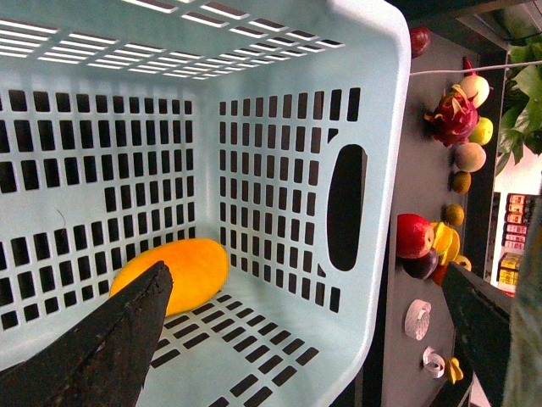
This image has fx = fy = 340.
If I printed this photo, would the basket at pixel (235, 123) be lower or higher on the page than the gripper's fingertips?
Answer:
higher
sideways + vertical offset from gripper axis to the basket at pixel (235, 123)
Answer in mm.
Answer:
44 mm to the left, 26 mm down
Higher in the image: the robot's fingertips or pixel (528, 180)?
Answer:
pixel (528, 180)
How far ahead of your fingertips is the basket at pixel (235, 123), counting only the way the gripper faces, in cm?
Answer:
24.6 cm
